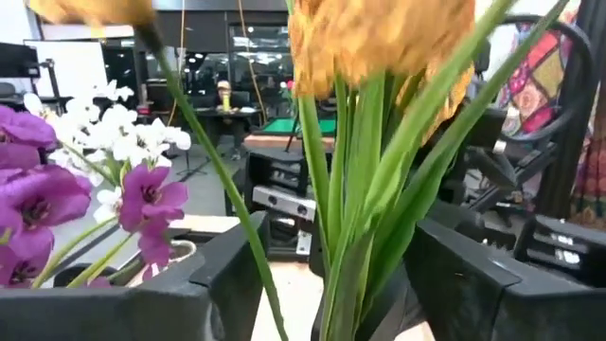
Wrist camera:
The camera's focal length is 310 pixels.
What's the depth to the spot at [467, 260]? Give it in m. 0.069m.
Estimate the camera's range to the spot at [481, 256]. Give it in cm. 7.1cm.
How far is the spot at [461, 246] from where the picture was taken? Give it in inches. 3.0in.
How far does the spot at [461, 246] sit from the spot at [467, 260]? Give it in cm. 0.7cm.
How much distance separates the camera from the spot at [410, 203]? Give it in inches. 3.8in.
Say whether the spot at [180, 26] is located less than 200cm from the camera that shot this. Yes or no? No.
